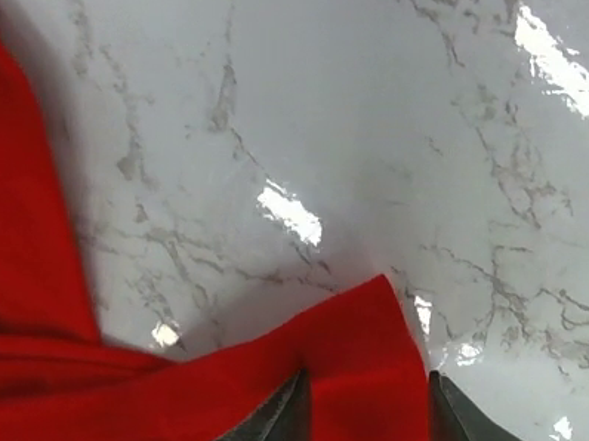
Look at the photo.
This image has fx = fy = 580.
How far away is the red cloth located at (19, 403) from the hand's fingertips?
About 105 mm
